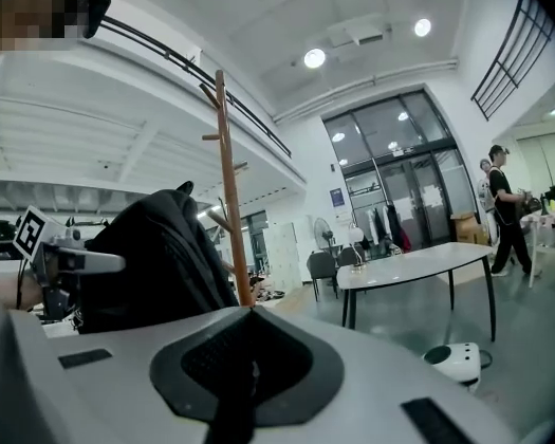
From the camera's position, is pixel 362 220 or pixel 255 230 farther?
pixel 255 230

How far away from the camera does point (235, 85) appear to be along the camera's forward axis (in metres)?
3.166

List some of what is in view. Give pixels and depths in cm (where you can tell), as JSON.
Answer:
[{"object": "backpack", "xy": [155, 256]}, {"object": "coat rack", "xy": [229, 192], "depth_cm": 39.4}]

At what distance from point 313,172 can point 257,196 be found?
1834mm

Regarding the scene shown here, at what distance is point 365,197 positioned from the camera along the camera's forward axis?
4.101m

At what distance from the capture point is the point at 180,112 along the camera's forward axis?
3.857 ft

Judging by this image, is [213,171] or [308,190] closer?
[213,171]

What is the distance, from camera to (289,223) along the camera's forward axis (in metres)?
4.256

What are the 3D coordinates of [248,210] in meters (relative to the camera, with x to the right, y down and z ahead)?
(-0.958, -0.381, 5.309)

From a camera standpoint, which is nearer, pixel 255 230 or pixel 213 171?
pixel 213 171

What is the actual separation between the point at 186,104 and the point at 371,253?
4720mm

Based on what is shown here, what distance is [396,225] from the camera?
11.227ft

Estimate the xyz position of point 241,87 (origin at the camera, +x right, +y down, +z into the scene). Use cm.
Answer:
(-83.3, -353.5, 340.0)

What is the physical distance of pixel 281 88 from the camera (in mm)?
4113

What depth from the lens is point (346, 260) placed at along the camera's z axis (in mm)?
2295

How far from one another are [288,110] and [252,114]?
2.013 m

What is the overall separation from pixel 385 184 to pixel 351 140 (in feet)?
5.281

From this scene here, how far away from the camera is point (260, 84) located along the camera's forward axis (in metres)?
3.788
